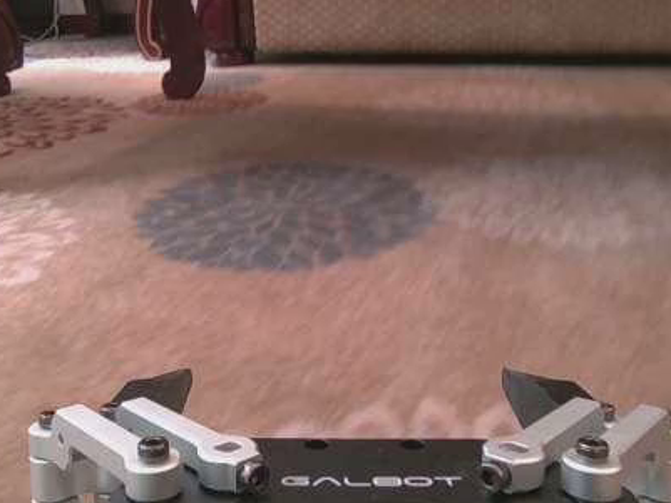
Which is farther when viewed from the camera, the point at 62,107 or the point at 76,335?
the point at 62,107

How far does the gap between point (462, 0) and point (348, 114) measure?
63.2 cm

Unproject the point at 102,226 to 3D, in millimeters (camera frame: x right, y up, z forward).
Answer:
(-280, 30, 780)

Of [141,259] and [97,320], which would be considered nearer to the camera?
[97,320]

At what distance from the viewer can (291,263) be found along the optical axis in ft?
2.198

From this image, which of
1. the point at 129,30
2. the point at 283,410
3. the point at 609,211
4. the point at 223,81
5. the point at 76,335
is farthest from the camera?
the point at 129,30

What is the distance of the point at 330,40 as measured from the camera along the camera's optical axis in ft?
5.998

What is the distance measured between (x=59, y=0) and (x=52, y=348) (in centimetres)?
297.1

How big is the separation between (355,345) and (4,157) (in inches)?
32.49

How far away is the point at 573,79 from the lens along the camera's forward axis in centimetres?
157.2

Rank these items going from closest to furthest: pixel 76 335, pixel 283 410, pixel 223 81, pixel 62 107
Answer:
pixel 283 410 → pixel 76 335 → pixel 62 107 → pixel 223 81

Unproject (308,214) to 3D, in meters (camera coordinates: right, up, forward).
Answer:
(-0.033, 0.045, 0.790)

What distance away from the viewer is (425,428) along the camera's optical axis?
433 millimetres

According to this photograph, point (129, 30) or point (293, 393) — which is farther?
point (129, 30)

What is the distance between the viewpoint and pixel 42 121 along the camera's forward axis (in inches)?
52.10

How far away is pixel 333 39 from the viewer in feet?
5.993

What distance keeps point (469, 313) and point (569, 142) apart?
590 millimetres

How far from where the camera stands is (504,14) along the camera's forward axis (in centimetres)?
168.1

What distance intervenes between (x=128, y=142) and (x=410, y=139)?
0.492 metres

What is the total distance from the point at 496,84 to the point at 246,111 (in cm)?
59.8

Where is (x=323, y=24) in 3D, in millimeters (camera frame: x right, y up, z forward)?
(-33, 639, 1816)

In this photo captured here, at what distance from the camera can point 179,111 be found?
4.525ft

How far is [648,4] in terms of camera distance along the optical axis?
5.254 ft
